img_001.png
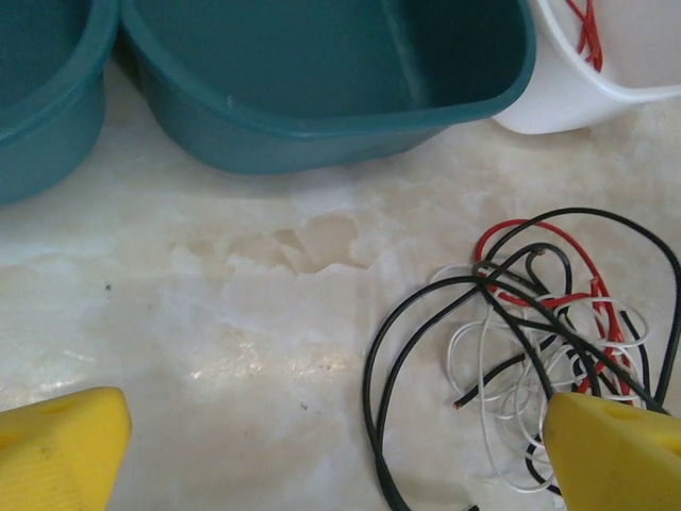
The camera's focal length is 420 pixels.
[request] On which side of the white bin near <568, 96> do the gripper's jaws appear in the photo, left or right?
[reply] left
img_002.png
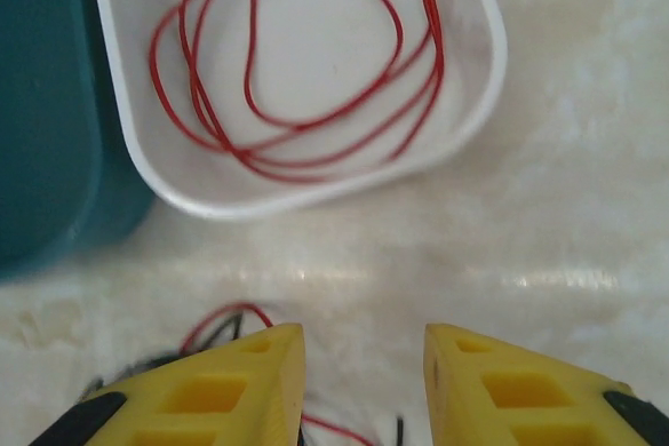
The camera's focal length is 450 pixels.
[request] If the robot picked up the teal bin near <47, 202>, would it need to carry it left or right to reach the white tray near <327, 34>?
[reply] right
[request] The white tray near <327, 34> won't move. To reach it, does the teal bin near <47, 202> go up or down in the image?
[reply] up
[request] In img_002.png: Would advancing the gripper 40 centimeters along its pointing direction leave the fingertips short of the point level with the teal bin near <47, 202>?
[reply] No.
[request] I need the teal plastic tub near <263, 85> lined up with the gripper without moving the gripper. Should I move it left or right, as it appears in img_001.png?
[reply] right
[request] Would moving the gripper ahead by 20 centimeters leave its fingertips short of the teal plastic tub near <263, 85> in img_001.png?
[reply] No.
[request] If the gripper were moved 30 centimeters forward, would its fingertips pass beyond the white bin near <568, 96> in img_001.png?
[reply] Yes.
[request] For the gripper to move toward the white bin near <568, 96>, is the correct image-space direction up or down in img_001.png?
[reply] up
